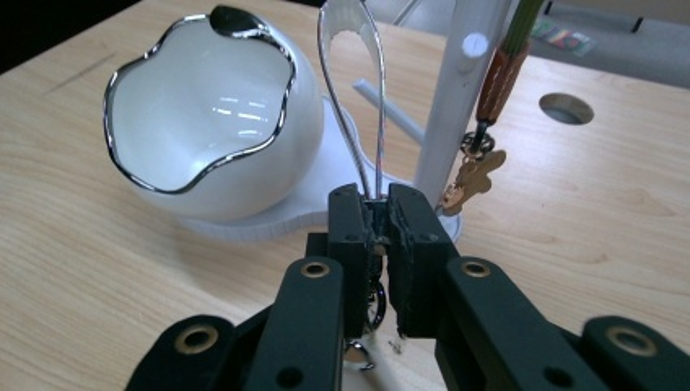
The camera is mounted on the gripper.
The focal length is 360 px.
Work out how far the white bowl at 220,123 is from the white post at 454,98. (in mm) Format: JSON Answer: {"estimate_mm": 177}
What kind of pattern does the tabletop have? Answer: The tabletop has a light wood-grain pattern.
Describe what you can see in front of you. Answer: Your black gripper is holding a clear looped strap with metal rings below it, over a light table. Behind it is a rounded white container with a wavy silver rim, next to a white upright post on a base. A brown and green strap with a gold-brown charm hangs near the post, and there is a round hole in the table to the right.
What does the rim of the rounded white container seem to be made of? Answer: Shiny, chrome-like metal
